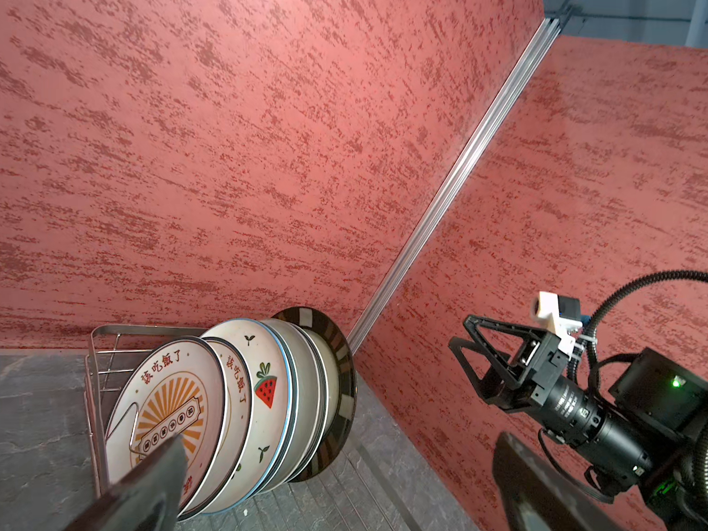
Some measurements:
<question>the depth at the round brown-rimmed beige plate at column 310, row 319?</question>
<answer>Roughly 18.4 in.</answer>
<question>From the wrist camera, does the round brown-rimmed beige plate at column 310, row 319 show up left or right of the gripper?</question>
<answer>Left.</answer>
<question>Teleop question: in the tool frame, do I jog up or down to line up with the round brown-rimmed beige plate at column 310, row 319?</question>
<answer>Down.</answer>
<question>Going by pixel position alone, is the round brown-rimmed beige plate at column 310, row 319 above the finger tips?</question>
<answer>Yes.</answer>
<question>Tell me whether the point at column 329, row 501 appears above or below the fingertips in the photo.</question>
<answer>Below.</answer>
